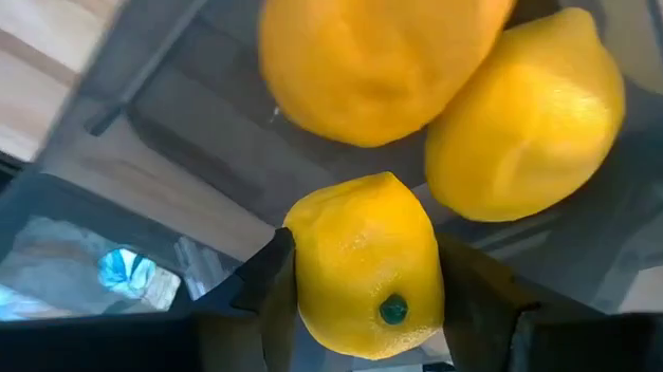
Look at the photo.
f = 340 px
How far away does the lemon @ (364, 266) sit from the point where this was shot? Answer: About 8.4 centimeters.
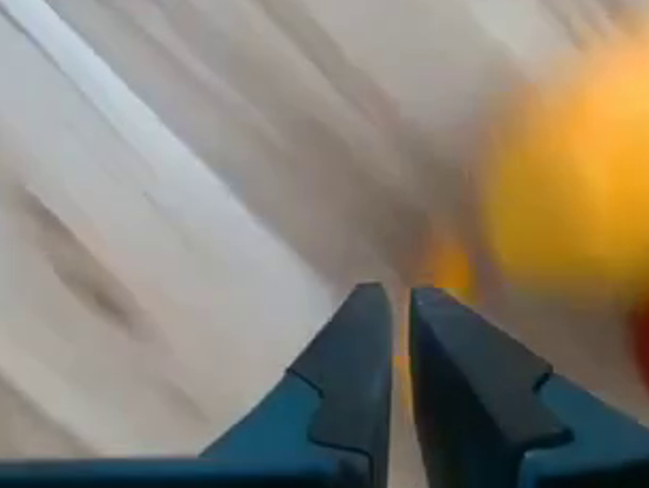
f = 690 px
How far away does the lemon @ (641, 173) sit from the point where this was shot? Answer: About 15.4 centimeters.
